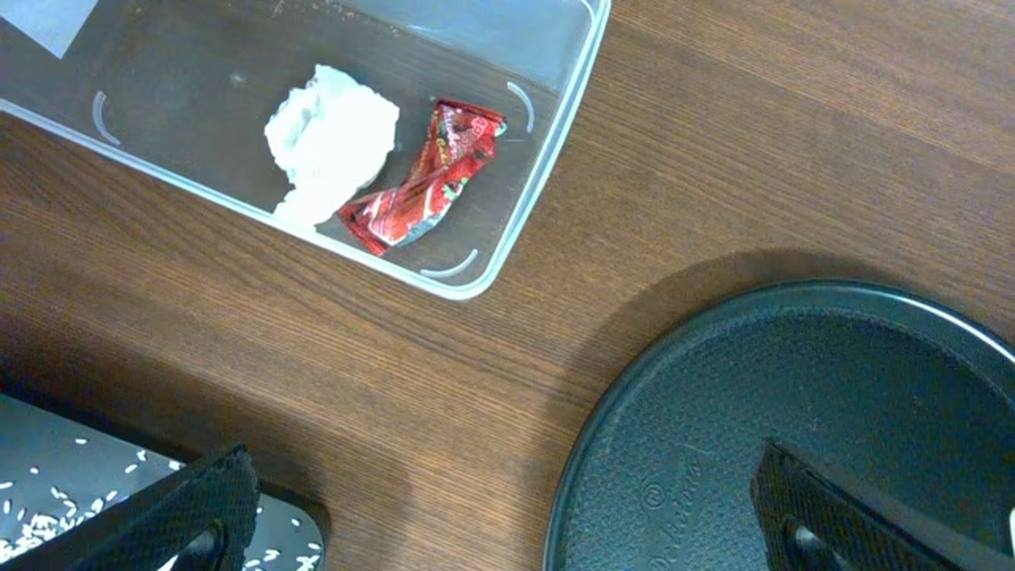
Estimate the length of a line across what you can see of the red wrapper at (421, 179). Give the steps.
True size ≈ 11.1 cm
Edges: (364, 243), (485, 110)
Size in pixels = √((485 - 364)² + (243 - 110)²) = 180 px
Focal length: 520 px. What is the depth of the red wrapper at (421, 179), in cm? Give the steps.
Distance = focal length × true size / size in pixels = 520 × 11.1 / 180 = 32.1 cm
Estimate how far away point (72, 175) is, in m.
0.327
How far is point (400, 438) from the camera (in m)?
0.310
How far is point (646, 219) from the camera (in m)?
0.343
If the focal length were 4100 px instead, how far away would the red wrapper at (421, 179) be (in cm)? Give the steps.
Distance = focal length × true size / size in pixels = 4100 × 11.1 / 180 = 252.8 cm
